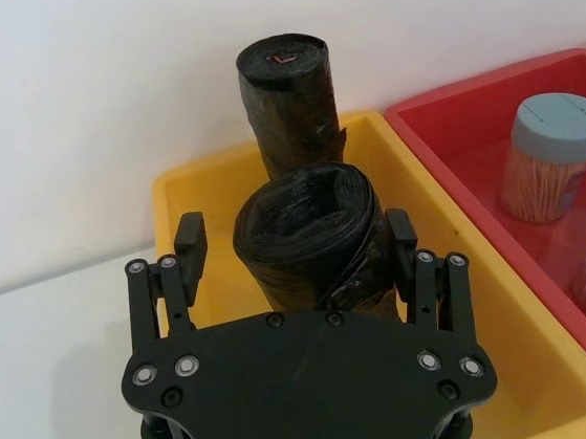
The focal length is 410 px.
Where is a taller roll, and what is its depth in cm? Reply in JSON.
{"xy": [284, 69], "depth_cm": 19.5}
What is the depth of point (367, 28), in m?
0.301
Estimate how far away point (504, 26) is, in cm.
33.4
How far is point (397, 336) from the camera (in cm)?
10.9
